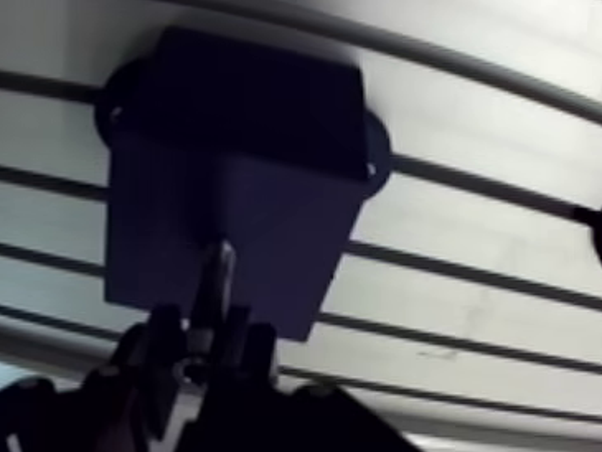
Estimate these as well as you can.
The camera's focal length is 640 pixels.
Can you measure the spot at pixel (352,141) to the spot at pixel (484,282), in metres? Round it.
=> 0.14 metres
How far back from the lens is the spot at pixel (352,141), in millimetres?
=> 190 millimetres
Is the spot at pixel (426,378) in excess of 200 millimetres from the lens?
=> yes
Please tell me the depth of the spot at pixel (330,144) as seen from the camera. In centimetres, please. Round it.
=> 19 centimetres
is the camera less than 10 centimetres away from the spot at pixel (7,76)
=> no
